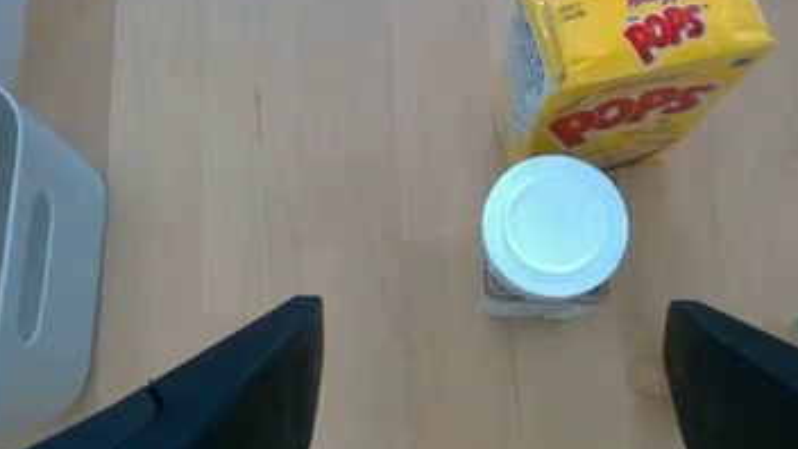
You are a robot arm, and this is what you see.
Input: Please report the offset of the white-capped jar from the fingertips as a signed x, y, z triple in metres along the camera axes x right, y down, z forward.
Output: (0.030, -0.015, 0.115)
